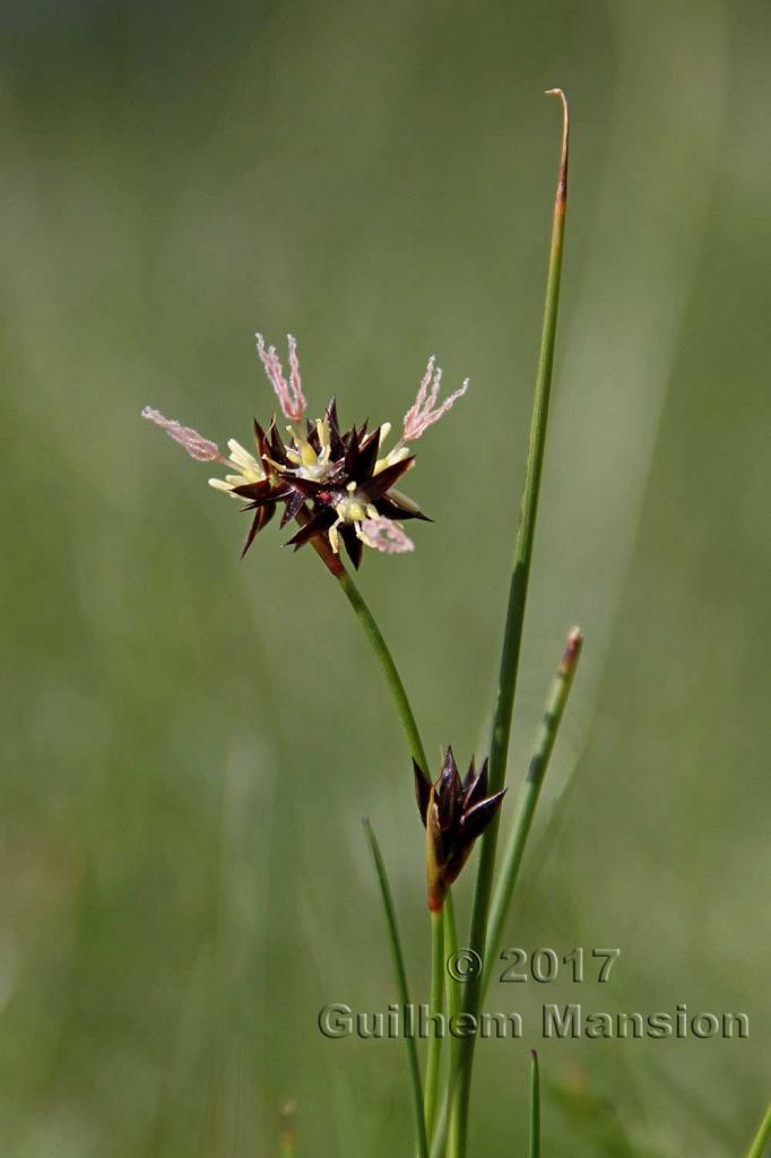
Going straight from the dark flower head at (323, 467) to the pink feathery stigma at (278, 380) covers 0.007 m.
The camera is separated from the green stem at (530, 798) by 0.117 m.
The spot at pixel (336, 508) has a depth from the camera of 0.111 m.
